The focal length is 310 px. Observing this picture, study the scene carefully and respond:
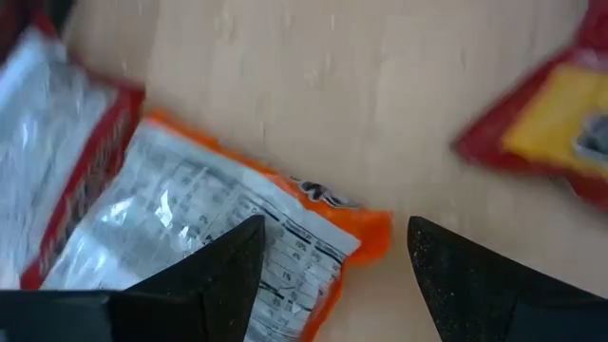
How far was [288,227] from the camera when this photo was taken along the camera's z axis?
112mm

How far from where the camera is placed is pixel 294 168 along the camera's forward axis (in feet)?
0.480

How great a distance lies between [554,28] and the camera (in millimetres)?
119

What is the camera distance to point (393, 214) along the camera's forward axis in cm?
12.9

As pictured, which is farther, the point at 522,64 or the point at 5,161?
the point at 5,161

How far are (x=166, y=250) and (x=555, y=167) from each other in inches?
5.80

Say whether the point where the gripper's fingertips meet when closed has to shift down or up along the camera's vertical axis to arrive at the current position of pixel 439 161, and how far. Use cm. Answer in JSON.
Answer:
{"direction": "up", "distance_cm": 2.4}

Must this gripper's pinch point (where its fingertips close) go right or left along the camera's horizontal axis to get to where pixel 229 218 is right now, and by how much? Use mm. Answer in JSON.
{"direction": "left", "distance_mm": 40}

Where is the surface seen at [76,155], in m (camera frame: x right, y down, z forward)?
(-0.113, -0.009, 0.150)

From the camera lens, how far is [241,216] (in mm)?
117

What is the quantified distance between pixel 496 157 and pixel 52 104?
0.661 ft

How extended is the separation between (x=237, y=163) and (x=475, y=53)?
0.108 metres

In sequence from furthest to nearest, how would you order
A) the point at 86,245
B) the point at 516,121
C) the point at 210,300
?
the point at 86,245 > the point at 516,121 > the point at 210,300

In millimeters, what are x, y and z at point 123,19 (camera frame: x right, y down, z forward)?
(-121, -101, 200)

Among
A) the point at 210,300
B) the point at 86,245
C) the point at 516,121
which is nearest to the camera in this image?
the point at 210,300

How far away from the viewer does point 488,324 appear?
0.215ft

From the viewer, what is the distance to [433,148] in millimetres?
128

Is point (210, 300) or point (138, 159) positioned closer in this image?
point (210, 300)

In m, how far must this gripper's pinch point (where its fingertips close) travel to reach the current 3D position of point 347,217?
0.006

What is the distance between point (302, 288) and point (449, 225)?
0.063 metres

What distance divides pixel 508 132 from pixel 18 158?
221mm

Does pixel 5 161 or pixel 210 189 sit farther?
pixel 5 161

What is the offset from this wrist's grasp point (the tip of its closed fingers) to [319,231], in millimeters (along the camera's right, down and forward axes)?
(-5, 1, 1)

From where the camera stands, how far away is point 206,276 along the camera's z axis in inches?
2.50

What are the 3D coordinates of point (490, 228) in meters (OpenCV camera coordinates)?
(0.071, 0.021, 0.117)

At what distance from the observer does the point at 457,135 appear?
4.92 inches

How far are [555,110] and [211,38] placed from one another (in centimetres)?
16.5
